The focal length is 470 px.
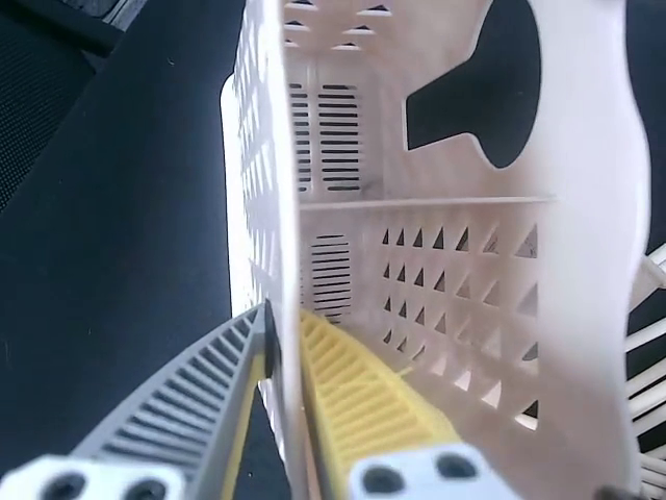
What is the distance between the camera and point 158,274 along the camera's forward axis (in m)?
0.282

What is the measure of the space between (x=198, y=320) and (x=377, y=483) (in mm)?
215

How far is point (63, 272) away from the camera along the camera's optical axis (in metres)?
0.302

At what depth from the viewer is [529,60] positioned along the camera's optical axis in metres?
0.233

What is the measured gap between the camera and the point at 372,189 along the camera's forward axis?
0.256 m

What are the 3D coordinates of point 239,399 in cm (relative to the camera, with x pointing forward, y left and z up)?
(10.3, 1.8, -3.4)

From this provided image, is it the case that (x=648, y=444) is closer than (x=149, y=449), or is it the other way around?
(x=149, y=449)

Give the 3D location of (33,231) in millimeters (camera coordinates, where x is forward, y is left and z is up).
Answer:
(310, 188, 8)

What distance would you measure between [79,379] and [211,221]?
13.3 centimetres

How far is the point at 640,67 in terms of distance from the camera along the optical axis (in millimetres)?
218

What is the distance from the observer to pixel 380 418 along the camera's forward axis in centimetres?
9.1

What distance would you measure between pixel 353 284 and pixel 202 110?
0.445ft

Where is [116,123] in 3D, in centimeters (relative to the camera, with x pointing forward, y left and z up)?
(29.6, 12.8, 7.5)

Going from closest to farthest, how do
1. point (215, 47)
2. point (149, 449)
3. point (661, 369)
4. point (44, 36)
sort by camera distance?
point (149, 449) < point (661, 369) < point (215, 47) < point (44, 36)

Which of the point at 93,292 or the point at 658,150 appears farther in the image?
the point at 93,292

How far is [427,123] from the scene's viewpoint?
24.6 cm

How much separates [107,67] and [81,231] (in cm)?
10.5

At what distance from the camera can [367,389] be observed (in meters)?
0.100

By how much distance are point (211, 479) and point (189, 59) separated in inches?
10.29

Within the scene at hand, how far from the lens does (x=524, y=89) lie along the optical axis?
0.763 feet

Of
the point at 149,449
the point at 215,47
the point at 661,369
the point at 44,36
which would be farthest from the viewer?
the point at 44,36

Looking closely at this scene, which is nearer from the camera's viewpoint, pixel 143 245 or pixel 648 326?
pixel 648 326

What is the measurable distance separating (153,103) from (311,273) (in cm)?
14.5
